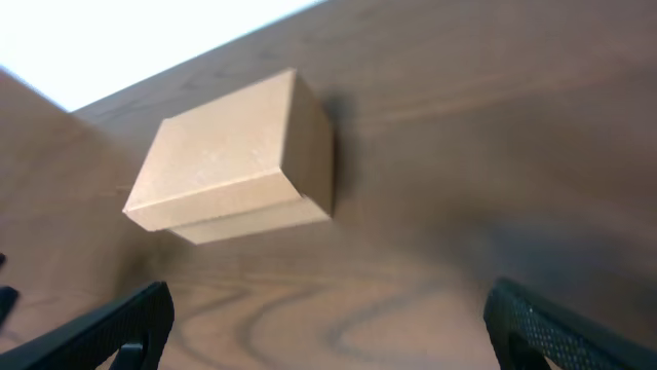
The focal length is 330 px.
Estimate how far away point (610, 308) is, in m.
0.217
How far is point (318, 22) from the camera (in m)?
0.575
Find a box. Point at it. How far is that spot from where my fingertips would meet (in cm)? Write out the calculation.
Where the fingertips would meet: pixel (324, 306), depth ~ 9.5 cm
Box: pixel (236, 176), depth ~ 29.3 cm
Forward = object depth - fingertip depth = 29.3 - 9.5 = 19.8 cm
Right of the fingertips ~ -7.8 cm
Down from the fingertips ~ -4.1 cm
Distance = sqrt(forward**2 + right**2 + down**2) = sqrt(19.8**2 + (-7.8)**2 + (-4.1)**2) = 21.7 cm
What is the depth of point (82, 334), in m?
0.068
